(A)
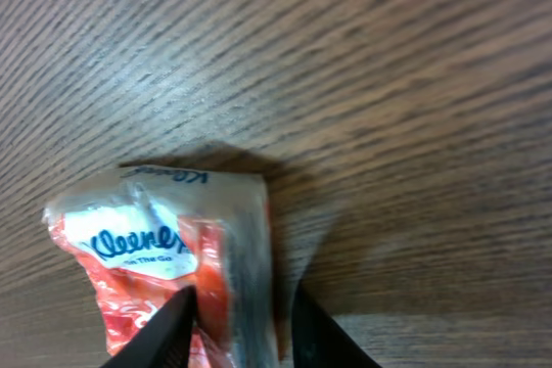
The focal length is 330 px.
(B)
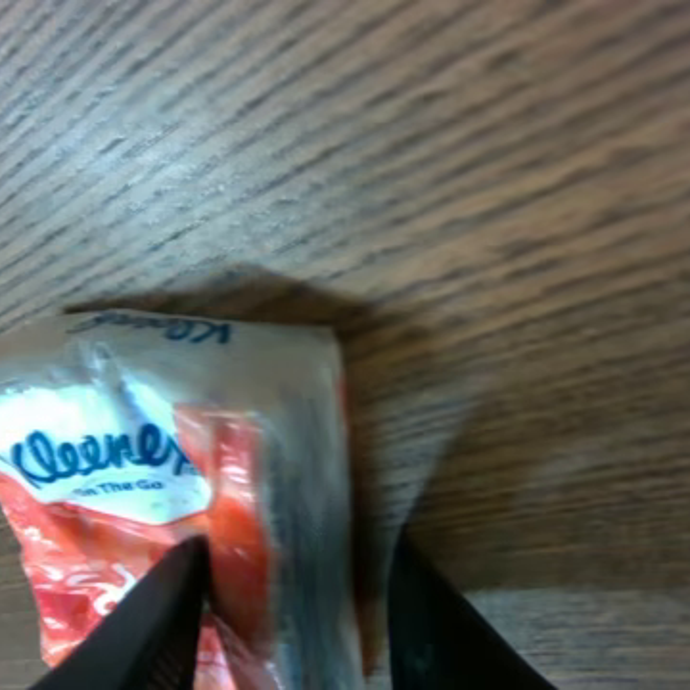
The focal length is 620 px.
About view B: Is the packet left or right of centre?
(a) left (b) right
a
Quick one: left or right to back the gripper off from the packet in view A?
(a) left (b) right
b
